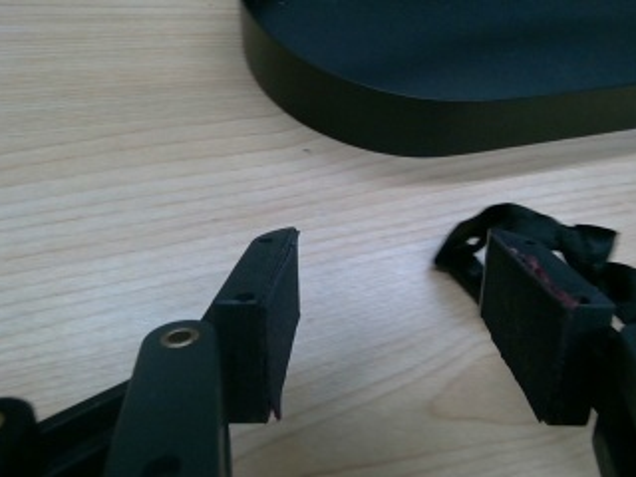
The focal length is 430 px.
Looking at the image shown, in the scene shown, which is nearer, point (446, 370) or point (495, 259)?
point (495, 259)

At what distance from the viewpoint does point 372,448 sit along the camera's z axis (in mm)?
115

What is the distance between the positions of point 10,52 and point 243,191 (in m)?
0.123

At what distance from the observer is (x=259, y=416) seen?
0.242 ft

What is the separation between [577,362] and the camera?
0.215 feet

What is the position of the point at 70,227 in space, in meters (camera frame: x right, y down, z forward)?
(-0.080, -0.004, 0.146)

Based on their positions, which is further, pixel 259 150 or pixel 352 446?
pixel 259 150

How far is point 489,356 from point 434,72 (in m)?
0.135

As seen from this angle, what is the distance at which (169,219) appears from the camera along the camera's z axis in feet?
0.492

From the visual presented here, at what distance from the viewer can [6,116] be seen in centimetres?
17.0

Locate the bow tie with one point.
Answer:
(565, 243)

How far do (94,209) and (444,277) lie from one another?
0.121m

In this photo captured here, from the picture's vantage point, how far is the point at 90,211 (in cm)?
15.0

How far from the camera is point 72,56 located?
0.191 m

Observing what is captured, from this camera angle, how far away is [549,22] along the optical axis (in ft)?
0.757

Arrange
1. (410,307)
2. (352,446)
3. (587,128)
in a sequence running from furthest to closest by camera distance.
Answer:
(587,128)
(410,307)
(352,446)

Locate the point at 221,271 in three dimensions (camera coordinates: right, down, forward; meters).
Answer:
(-0.031, 0.011, 0.141)
